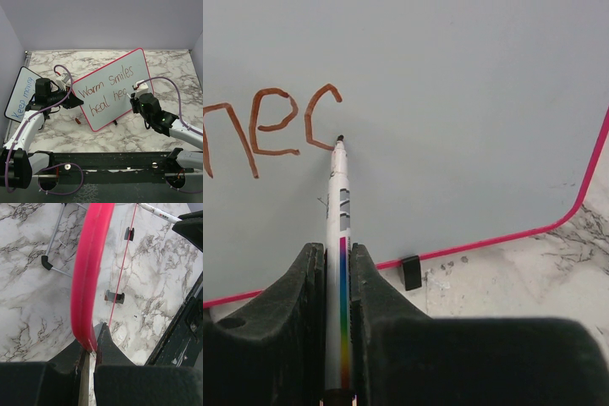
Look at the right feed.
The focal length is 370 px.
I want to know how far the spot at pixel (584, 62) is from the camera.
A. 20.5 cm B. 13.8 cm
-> A
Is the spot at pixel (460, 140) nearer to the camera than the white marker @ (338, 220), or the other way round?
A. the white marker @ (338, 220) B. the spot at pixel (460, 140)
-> A
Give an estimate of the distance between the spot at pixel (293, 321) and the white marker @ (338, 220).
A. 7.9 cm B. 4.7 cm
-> A
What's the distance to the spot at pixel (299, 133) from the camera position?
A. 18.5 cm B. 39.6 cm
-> A
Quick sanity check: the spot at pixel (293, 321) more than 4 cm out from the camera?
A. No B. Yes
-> B
